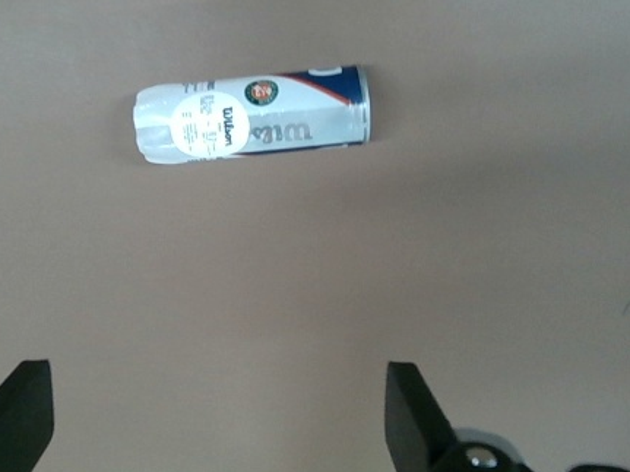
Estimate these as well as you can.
The in-plane displacement between the gripper axis and the can near (316,108) amounts to 6 centimetres to the right and 10 centimetres up.
In the gripper's forward direction, the gap from the tips to the can near (316,108) measures 34 centimetres.
